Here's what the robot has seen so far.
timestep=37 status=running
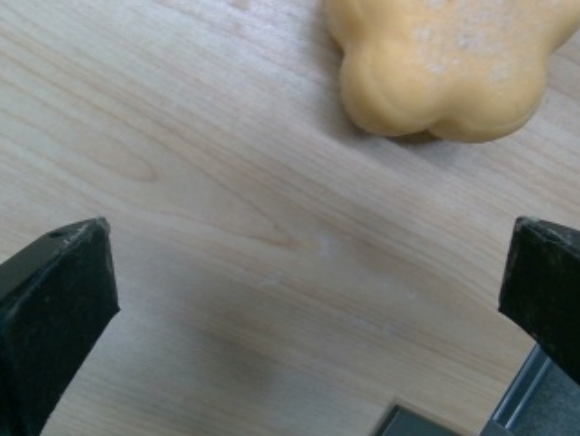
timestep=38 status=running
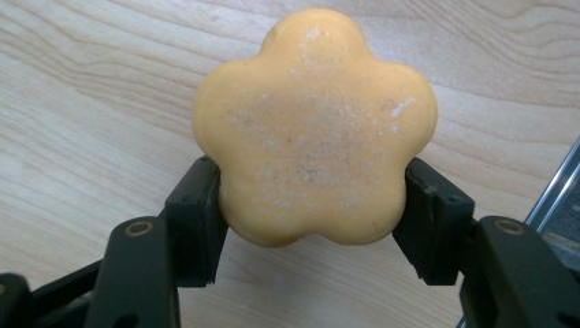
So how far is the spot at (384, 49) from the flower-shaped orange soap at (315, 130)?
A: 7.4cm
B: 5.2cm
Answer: A: 7.4cm
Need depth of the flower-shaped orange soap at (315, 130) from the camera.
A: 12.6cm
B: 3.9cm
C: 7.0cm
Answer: C: 7.0cm
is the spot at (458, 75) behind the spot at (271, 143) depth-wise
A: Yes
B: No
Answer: A: Yes
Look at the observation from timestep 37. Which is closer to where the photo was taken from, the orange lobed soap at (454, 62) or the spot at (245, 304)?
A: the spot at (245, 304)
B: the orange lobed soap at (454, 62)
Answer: B: the orange lobed soap at (454, 62)
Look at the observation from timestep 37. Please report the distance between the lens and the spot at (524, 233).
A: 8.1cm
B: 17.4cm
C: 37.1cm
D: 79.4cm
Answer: A: 8.1cm
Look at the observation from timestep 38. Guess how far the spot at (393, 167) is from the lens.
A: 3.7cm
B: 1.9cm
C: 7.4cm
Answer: C: 7.4cm
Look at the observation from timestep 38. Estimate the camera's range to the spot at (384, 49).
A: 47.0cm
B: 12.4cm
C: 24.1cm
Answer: B: 12.4cm
